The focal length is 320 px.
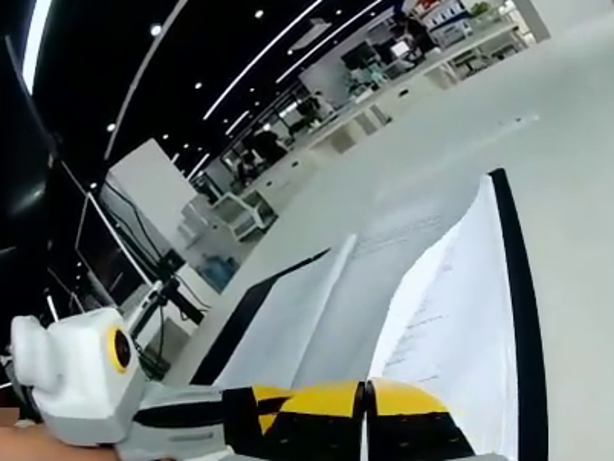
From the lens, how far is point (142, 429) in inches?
5.84

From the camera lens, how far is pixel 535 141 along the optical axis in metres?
0.294

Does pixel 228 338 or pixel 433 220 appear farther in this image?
pixel 228 338

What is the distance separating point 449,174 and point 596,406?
34.9 cm

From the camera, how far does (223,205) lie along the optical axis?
136.26 inches

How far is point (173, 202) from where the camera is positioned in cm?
435.8

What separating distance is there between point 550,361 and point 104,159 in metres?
5.093

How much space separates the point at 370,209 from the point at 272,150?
4.592 meters

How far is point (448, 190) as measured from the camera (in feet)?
1.177

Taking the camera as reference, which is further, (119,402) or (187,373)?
(187,373)

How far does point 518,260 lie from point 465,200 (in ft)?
0.399

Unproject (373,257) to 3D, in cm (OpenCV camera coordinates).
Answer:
(6.9, 2.8, 33.2)

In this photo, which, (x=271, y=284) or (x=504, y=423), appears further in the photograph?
(x=271, y=284)

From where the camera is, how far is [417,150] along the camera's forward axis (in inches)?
22.54

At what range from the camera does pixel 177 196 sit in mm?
4429

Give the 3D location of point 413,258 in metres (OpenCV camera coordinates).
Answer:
(0.096, 0.026, 0.281)

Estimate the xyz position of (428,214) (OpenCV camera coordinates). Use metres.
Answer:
(0.129, -0.018, 0.328)

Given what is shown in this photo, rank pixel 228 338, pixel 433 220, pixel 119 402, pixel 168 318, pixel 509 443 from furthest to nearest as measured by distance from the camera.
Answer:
pixel 168 318, pixel 228 338, pixel 433 220, pixel 119 402, pixel 509 443

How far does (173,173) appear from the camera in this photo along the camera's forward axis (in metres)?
4.559

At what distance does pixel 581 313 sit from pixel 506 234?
0.106m

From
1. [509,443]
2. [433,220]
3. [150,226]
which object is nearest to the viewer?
[509,443]

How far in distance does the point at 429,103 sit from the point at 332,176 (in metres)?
0.377

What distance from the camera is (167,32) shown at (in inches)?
101.97
